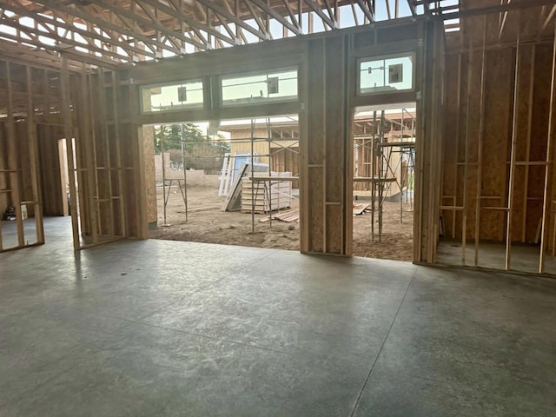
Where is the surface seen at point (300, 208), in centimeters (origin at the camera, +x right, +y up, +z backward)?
(39, -1, -646)

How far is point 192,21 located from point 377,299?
4375 mm

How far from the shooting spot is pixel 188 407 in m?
2.32

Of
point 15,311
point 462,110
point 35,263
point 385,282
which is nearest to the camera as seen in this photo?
point 15,311

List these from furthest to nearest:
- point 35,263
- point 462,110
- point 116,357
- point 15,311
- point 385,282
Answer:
point 462,110
point 35,263
point 385,282
point 15,311
point 116,357

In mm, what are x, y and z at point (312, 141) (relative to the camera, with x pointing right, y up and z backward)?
(580, 1137, -6266)

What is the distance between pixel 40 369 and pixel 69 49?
5.73m

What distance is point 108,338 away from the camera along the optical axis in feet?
10.9

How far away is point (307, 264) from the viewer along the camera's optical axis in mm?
5766

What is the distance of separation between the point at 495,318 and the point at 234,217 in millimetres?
9164

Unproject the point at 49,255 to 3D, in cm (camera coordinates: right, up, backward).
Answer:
(-405, -84, -656)

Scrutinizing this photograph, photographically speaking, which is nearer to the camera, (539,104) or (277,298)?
(277,298)

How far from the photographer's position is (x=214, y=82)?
6867 mm

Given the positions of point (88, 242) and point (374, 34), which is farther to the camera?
point (88, 242)

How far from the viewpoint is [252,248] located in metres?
7.03

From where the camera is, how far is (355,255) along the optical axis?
6.60 meters

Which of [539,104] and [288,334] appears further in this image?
[539,104]

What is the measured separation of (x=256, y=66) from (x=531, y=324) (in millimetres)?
5396

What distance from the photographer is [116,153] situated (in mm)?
7855

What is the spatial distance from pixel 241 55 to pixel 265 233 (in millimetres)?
4425

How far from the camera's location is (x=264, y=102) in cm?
661

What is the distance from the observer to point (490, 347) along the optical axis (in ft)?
10.0

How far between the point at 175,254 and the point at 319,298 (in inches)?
128
